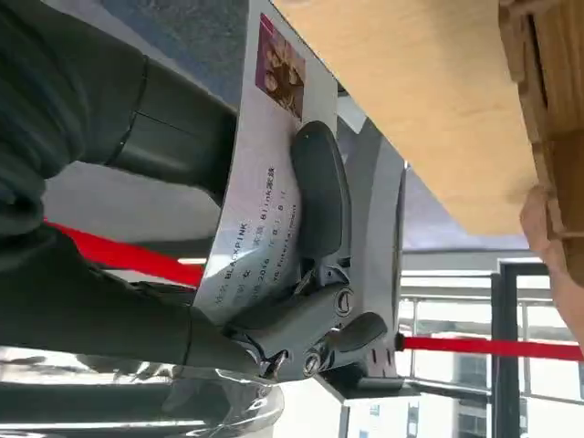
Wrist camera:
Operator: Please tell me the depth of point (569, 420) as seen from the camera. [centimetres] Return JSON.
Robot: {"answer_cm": 262}
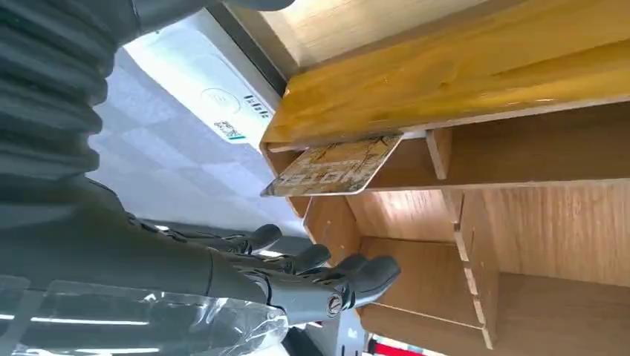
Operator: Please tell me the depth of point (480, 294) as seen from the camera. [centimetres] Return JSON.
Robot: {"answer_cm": 18}
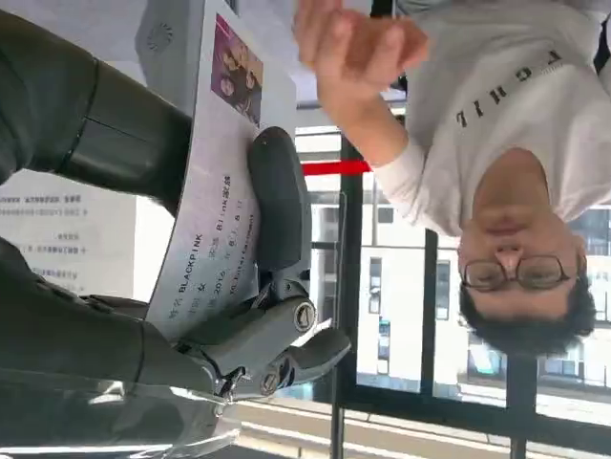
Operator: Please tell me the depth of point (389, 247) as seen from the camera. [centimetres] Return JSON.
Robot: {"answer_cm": 346}
